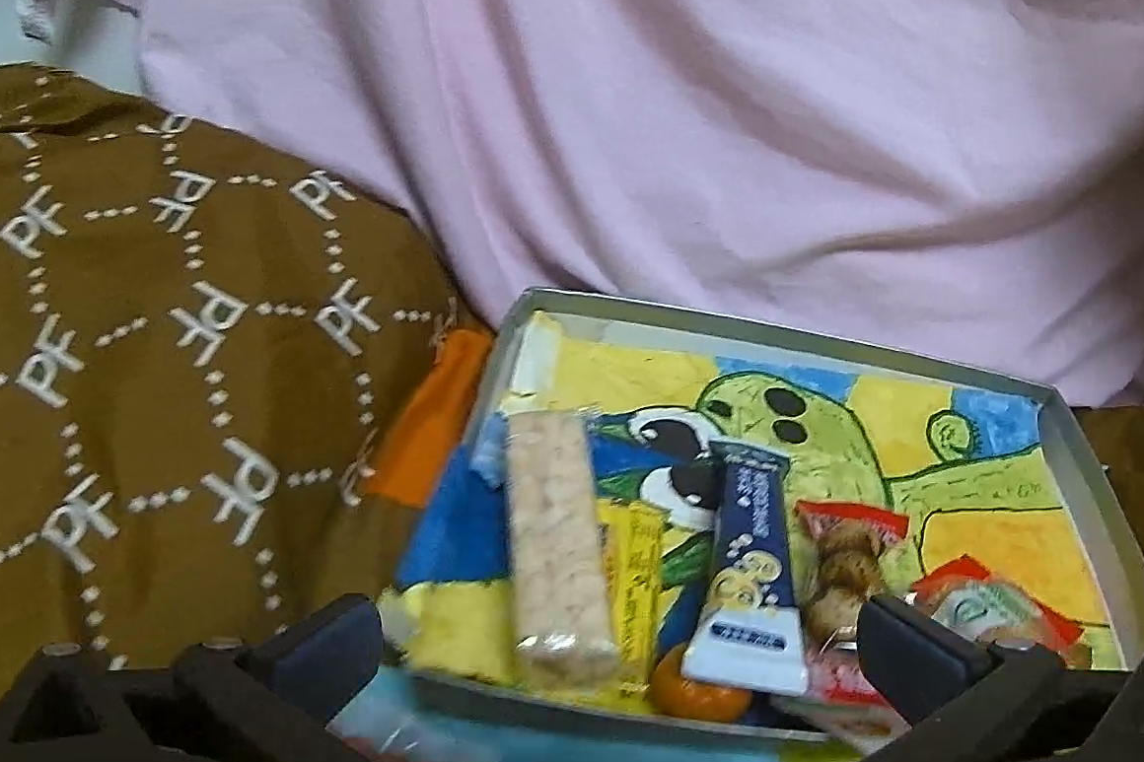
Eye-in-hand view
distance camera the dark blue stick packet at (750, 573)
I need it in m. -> 0.292 m
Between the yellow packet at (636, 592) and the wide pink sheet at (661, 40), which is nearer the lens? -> The yellow packet
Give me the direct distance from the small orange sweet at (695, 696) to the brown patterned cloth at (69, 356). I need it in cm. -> 28.6 cm
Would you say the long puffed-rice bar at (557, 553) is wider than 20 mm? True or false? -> True
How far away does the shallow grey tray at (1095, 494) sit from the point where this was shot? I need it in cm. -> 37.4 cm
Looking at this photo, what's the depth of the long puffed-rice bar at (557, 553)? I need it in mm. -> 277 mm
